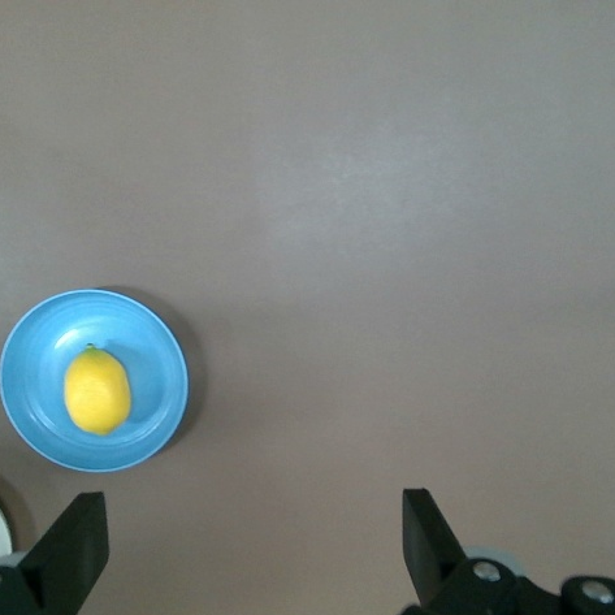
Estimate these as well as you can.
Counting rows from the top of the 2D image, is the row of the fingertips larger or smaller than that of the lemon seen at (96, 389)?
Larger.
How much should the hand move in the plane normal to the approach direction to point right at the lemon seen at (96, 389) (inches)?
6.8 inches left; 2.0 inches down.
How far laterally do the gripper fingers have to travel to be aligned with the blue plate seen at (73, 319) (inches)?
8.4 inches left.
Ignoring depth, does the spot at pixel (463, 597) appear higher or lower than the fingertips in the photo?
Lower.
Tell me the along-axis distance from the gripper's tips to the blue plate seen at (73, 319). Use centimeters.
Roughly 37.3 centimeters.
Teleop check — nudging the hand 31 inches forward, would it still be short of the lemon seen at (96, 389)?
No.
